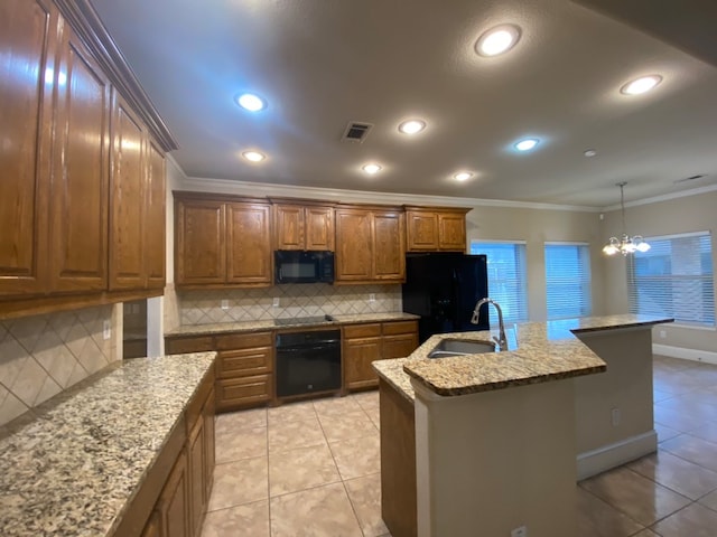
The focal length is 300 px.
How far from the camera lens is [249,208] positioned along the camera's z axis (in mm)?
3465

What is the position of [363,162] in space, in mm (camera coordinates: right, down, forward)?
(53, -1121, 3178)

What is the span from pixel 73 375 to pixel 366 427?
221cm

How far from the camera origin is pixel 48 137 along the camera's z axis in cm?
95

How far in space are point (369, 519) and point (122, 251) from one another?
1.98m

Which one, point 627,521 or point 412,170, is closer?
point 627,521

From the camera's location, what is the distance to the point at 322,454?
7.84 feet

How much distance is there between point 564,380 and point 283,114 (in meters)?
2.35

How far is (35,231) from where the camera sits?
91 centimetres

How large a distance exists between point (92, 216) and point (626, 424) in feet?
11.5

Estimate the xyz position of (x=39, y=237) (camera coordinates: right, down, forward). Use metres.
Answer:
(-0.98, -0.09, 0.92)

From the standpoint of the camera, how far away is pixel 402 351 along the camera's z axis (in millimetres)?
3801

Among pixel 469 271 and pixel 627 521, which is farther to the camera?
pixel 469 271

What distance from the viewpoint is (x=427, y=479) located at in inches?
43.1

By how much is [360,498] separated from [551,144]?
11.0 feet

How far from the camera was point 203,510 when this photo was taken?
5.59 feet

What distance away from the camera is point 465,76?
1824 mm

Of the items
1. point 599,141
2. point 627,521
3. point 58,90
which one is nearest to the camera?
point 58,90

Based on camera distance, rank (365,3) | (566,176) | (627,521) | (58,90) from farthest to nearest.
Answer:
(566,176), (627,521), (365,3), (58,90)

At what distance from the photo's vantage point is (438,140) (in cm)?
269

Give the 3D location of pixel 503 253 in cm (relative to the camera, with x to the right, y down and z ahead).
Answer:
(246, -26, 510)

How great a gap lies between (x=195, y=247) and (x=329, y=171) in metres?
1.71

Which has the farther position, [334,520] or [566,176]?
[566,176]
